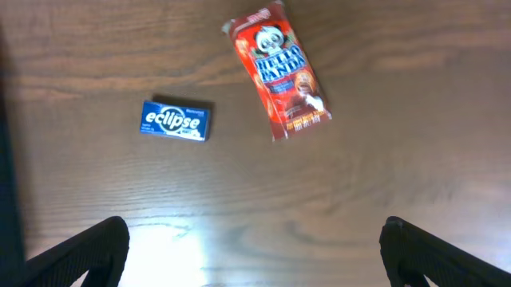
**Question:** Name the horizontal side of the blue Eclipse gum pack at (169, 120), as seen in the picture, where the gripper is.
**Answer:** right

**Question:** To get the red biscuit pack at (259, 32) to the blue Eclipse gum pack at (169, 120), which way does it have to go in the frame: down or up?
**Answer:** down

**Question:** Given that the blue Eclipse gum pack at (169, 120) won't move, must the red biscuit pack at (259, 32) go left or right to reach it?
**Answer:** left

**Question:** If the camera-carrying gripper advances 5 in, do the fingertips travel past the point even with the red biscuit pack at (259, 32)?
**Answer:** nope

